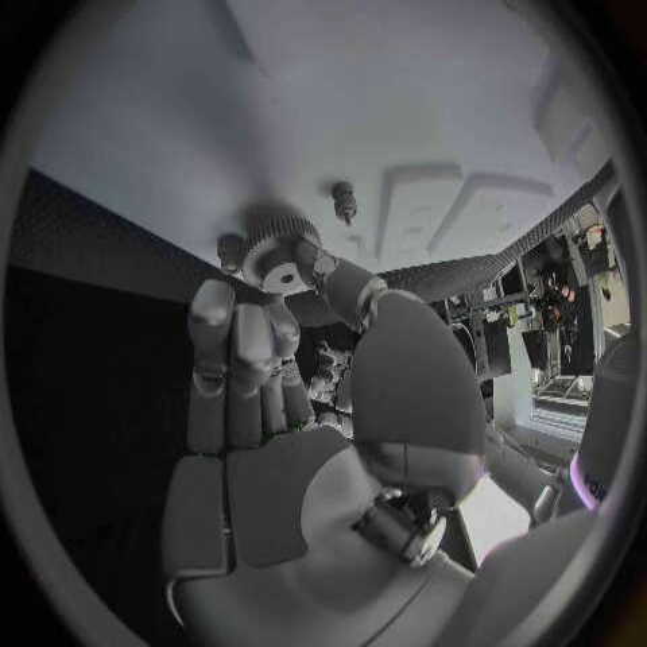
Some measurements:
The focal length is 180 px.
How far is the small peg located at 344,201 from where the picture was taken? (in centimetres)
9.6 centimetres
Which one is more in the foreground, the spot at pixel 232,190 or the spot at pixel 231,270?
The spot at pixel 232,190
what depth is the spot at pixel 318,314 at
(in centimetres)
47.9 centimetres
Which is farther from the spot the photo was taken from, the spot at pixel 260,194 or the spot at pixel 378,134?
The spot at pixel 260,194
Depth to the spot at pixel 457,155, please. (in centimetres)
7.0 centimetres
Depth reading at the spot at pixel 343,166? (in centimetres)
8.6 centimetres
